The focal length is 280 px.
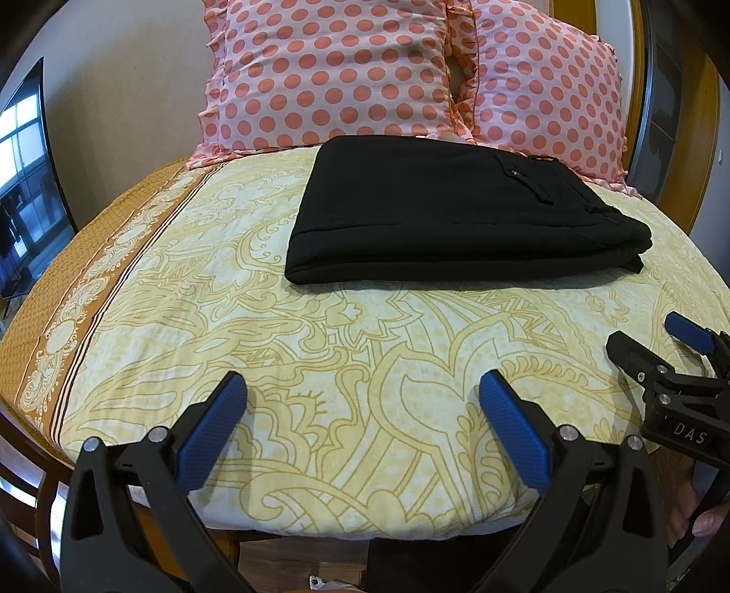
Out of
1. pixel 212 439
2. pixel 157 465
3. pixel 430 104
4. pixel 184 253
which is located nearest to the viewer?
pixel 157 465

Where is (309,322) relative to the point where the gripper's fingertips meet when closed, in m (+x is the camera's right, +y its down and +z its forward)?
(-0.027, -0.023, 0.008)

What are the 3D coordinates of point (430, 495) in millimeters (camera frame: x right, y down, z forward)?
(24, 69, 80)

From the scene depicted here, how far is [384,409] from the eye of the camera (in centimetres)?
10.6

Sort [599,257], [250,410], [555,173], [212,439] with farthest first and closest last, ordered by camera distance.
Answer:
[555,173], [599,257], [250,410], [212,439]

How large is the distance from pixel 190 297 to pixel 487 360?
0.171 meters

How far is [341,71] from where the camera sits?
13.14 inches

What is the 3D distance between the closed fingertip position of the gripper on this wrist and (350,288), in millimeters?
49

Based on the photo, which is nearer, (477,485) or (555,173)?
(477,485)

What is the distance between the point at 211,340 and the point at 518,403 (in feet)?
0.461

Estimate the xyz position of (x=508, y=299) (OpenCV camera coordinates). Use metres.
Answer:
(0.085, 0.000, 0.150)

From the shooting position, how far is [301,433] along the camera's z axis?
0.098 meters

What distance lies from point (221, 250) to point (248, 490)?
0.166m

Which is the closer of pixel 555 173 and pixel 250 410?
pixel 250 410

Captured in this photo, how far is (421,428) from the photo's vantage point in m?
0.100

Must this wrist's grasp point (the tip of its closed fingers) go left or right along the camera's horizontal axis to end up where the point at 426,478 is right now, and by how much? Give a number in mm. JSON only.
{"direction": "right", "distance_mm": 23}

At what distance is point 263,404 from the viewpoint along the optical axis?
106 mm

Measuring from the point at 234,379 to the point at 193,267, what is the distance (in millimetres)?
117

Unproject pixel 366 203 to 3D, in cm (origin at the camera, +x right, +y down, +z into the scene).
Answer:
(0.2, -6.7, 18.8)

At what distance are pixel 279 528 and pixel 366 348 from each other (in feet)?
0.286

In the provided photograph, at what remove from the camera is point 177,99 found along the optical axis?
1.330ft

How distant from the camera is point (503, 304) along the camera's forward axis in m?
0.147

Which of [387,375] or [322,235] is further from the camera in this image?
[322,235]

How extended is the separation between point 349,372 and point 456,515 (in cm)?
7.5

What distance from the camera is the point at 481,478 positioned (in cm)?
8.2

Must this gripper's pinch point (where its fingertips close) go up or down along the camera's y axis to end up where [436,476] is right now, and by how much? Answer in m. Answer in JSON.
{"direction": "down", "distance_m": 0.030}

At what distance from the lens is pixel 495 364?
4.70 inches
